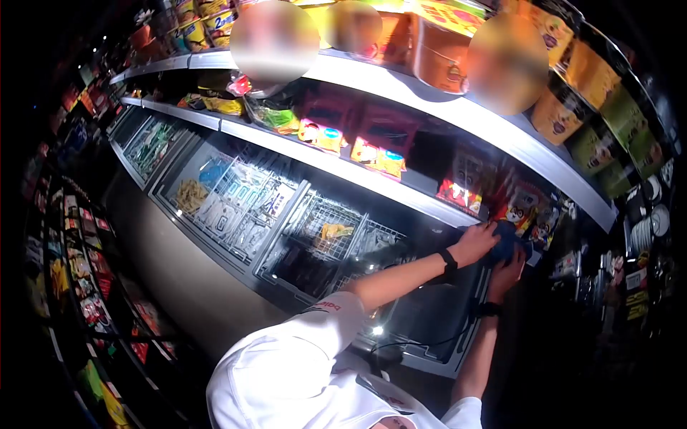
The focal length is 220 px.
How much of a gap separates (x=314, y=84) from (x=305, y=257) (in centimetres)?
81.5

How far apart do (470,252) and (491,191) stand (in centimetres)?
21.4

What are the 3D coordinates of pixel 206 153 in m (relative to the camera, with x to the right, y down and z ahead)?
(-1.006, -0.397, 1.248)

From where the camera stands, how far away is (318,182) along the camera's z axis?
111.8cm

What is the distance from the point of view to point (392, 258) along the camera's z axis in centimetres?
104.2

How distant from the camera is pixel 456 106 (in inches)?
12.18

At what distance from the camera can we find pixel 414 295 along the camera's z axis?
1.110 m

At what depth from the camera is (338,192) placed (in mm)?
1123

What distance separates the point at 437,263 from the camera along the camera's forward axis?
434 millimetres

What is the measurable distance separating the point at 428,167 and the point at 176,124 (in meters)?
2.158

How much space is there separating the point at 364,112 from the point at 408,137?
12.8cm

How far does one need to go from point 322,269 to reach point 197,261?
115.7 cm

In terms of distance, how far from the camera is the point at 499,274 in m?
0.463

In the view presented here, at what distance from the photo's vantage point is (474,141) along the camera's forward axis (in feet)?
1.716

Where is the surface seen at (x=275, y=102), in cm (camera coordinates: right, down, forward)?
(-20.3, -28.4, 50.5)

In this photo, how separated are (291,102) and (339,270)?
71.7cm

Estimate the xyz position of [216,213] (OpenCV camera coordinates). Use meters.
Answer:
(-0.788, 0.014, 1.106)

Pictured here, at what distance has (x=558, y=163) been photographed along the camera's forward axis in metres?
0.250
